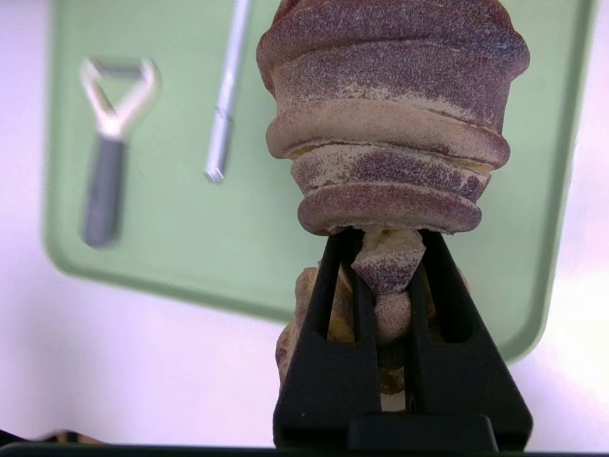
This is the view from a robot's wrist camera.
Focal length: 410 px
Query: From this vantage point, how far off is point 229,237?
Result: 0.305 m
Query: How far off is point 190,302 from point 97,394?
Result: 0.136 m
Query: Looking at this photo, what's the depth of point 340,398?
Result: 0.067 m
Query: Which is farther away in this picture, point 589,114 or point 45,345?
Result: Point 45,345
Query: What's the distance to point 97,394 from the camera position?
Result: 0.368 m
